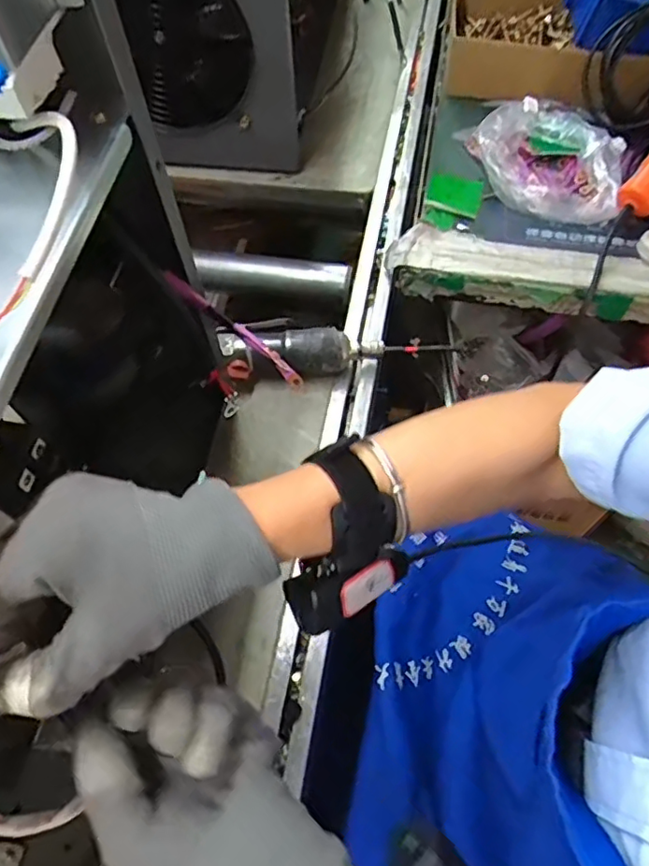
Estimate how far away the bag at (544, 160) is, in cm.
69.7
